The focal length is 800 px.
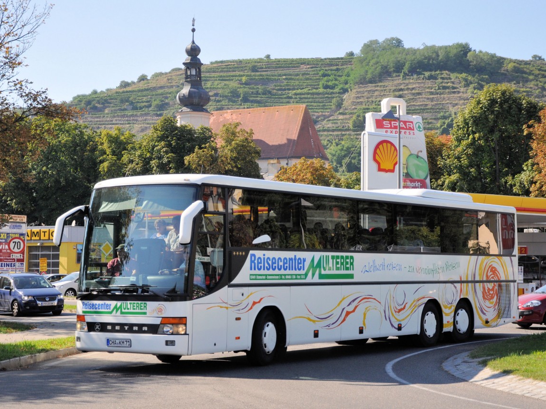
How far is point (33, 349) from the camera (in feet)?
51.6

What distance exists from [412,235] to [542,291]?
800 cm

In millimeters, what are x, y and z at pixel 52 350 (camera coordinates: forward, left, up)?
(16077, 4403, -2923)

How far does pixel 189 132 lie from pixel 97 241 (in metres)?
57.0

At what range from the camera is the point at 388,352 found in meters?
16.8

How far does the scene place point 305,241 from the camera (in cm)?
1463

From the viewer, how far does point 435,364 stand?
14.4 metres

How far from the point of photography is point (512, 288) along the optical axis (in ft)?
68.4

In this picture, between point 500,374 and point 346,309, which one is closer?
point 500,374

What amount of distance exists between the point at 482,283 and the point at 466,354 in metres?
4.43

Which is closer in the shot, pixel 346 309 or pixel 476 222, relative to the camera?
pixel 346 309

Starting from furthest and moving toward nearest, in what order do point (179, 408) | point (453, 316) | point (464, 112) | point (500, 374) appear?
point (464, 112) > point (453, 316) > point (500, 374) > point (179, 408)

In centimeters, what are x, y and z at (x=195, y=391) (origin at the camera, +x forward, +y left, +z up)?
(1061, 102, -246)

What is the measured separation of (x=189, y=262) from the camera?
1217cm

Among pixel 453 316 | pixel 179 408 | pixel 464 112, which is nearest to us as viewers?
pixel 179 408

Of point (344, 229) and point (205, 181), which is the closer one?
point (205, 181)

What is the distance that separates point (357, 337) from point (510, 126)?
42995 mm

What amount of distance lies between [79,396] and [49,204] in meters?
62.7

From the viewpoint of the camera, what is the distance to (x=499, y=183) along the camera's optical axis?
56.2 metres

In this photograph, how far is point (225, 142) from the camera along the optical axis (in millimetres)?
71234

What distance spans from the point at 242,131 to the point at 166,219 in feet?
200

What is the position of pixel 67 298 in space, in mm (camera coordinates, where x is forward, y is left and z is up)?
(44238, 11327, -5151)

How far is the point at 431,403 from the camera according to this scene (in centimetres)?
998
